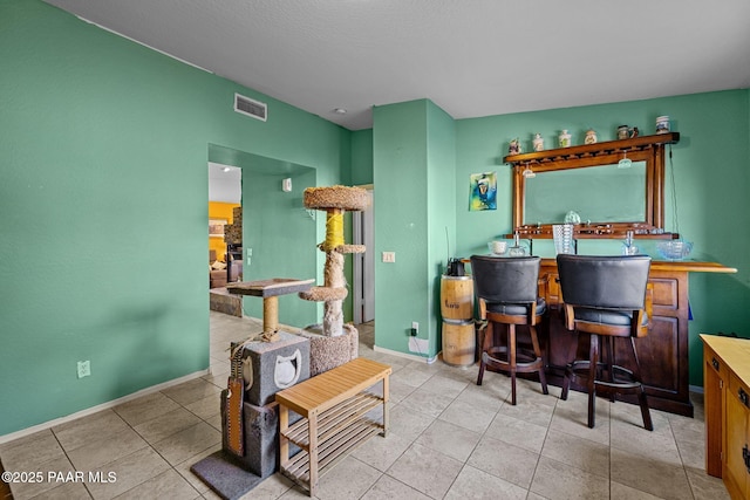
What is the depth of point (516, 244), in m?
3.553
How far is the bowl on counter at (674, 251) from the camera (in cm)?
294.7
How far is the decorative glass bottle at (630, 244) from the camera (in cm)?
298.6
